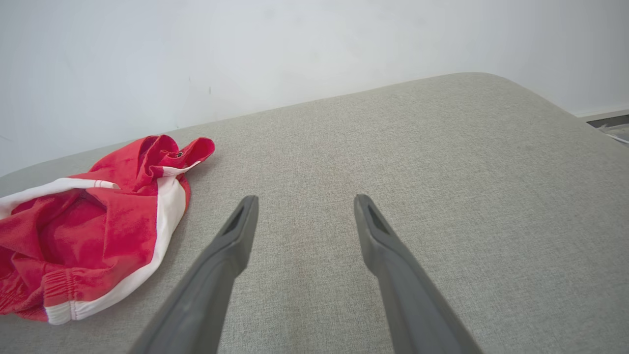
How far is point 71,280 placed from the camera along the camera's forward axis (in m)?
0.156

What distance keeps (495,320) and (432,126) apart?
21.3cm

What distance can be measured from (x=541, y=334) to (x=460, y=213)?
9.3cm

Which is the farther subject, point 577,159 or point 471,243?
point 577,159

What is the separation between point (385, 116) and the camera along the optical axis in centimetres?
32.5

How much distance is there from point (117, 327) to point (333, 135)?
0.275 meters

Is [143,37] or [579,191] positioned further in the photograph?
[143,37]

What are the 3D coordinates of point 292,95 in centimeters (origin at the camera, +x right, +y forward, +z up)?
(-4.9, 56.6, 18.7)

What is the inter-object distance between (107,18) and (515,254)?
2.293 ft

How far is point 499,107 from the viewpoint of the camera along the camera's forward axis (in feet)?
1.023

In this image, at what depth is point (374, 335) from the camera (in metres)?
0.155

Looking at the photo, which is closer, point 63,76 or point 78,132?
point 63,76

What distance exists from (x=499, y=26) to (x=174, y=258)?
2.358ft

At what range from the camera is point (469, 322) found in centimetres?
15.1

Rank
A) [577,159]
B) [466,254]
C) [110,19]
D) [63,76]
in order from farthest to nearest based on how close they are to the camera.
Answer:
1. [63,76]
2. [110,19]
3. [577,159]
4. [466,254]

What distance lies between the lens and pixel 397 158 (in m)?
0.258

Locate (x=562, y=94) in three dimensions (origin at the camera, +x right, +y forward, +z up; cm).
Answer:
(68.2, 62.2, 22.0)

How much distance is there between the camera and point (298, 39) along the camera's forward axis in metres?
0.490

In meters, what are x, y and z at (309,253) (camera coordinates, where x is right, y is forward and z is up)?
(-0.003, 0.195, -0.063)

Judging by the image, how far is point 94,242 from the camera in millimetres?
205

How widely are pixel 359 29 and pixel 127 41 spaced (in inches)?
18.36

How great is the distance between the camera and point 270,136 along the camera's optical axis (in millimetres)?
329

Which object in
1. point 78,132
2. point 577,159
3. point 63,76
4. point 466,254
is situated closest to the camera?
point 466,254
